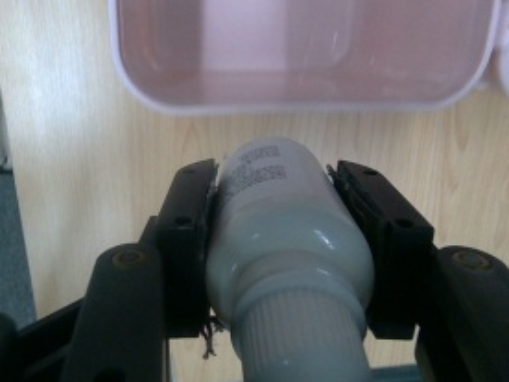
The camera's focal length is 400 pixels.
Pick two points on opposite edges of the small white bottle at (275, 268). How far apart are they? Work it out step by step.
True size ≈ 3.0 cm
Endpoints: (207, 268), (371, 268)
Size in pixels = 371 − 207 = 164 px
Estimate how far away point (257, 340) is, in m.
0.060
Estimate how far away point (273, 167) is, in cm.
8.6
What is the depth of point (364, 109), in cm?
30.4
